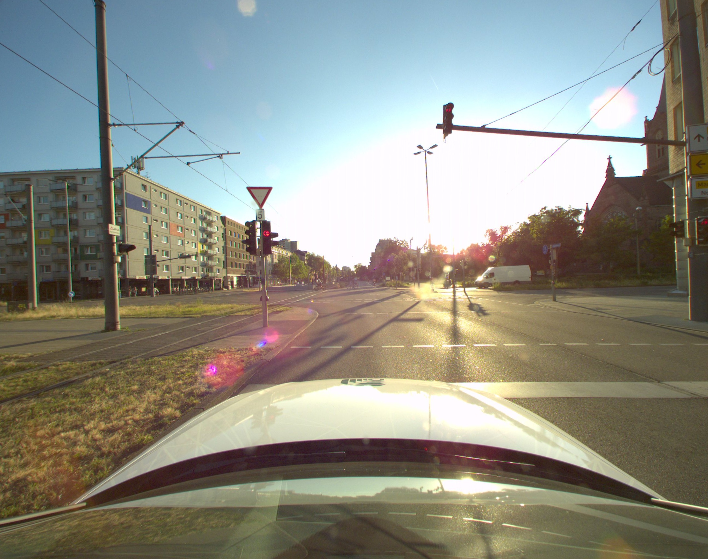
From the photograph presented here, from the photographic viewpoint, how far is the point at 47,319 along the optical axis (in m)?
12.1

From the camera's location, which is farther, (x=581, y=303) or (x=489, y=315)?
(x=581, y=303)

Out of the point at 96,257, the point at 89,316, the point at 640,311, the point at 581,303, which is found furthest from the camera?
the point at 96,257

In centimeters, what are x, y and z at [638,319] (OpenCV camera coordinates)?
(973, 142, 920)

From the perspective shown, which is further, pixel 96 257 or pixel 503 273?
pixel 96 257

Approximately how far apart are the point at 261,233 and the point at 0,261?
215ft

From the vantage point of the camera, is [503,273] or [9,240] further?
[9,240]

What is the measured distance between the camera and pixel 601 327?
7.85 m

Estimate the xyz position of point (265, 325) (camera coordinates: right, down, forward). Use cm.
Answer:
(-310, 157, 885)

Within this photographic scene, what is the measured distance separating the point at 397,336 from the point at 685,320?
31.0 ft

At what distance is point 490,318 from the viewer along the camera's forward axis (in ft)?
32.0

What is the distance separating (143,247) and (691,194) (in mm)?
61721

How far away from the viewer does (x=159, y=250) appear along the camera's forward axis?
5028cm

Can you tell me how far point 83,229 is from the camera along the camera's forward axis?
142 ft

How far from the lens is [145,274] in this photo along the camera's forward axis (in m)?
43.7

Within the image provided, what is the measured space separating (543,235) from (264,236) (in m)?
46.0

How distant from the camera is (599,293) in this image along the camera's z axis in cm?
2095

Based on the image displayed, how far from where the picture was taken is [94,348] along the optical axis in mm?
6707

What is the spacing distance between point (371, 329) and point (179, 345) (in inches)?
199

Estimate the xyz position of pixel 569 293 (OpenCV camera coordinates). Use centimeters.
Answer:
(1674, 126, 2107)

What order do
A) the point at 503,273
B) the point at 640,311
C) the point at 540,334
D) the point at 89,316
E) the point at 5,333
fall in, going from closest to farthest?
the point at 540,334
the point at 5,333
the point at 640,311
the point at 89,316
the point at 503,273

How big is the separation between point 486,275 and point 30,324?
38.3 metres

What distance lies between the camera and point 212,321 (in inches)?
424
